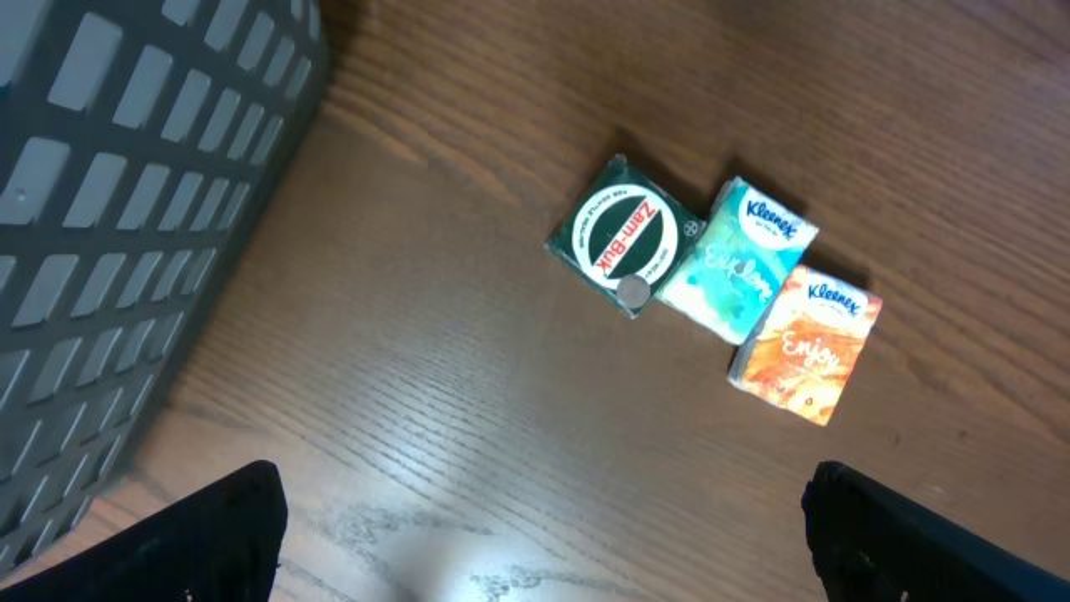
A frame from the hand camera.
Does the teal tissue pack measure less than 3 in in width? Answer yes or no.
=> yes
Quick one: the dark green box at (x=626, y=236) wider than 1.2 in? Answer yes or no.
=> yes
